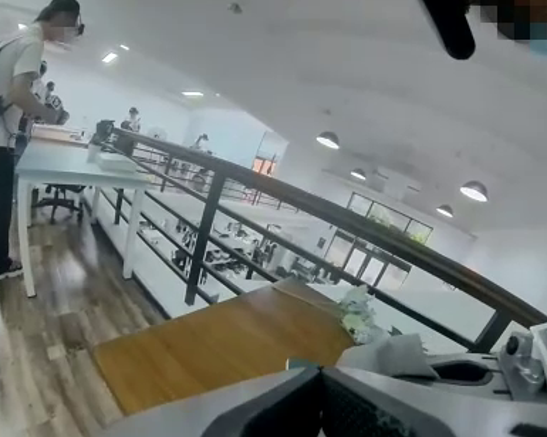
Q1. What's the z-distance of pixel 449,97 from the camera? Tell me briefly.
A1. 8.6 feet.

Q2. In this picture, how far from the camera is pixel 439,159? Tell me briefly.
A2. The camera is 12.7 feet from pixel 439,159.

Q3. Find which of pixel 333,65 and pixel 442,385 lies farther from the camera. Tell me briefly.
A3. Pixel 333,65 is further away.

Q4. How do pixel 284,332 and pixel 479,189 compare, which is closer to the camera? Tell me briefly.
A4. The closer one is pixel 284,332.

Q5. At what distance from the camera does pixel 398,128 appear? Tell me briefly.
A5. 13.1 feet.

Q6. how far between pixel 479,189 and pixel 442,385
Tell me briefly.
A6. About 13.5 feet, straight-line.

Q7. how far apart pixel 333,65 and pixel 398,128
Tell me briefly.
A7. Estimated: 5.9 feet.

